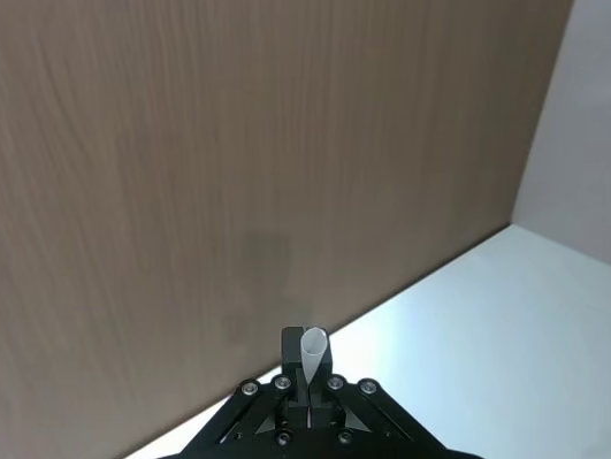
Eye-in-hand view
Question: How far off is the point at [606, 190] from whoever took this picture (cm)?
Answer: 65.9 cm

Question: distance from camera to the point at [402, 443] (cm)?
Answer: 13.1 cm

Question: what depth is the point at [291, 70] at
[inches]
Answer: 14.9 in

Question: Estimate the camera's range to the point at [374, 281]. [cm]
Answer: 62.7 cm

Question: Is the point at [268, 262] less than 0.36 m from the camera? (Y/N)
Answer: N

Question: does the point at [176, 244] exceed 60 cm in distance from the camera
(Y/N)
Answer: N

